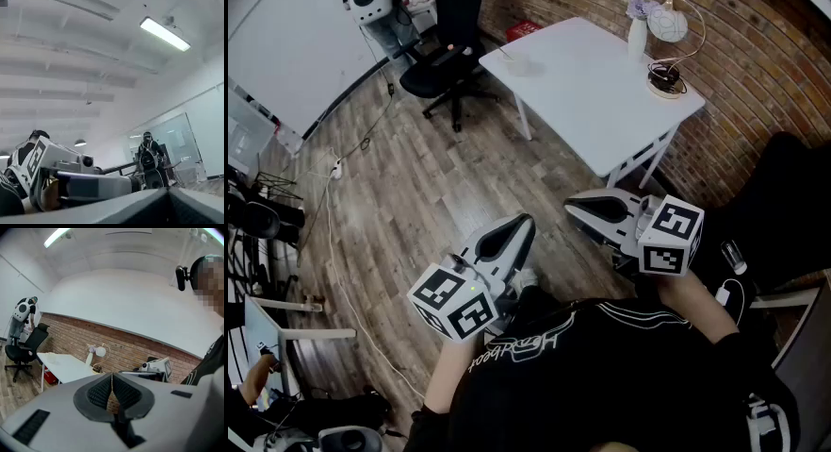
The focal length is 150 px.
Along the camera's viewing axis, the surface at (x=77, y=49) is 3.01 meters out.
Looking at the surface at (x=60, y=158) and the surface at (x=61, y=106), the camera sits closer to the surface at (x=60, y=158).
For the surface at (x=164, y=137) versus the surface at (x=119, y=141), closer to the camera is the surface at (x=164, y=137).
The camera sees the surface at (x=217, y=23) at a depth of 2.31 meters.
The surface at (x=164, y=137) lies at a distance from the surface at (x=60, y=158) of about 4.28 meters.
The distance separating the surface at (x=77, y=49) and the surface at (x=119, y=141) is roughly 3.69 meters.
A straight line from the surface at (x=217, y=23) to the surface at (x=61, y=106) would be 5.28 meters long.
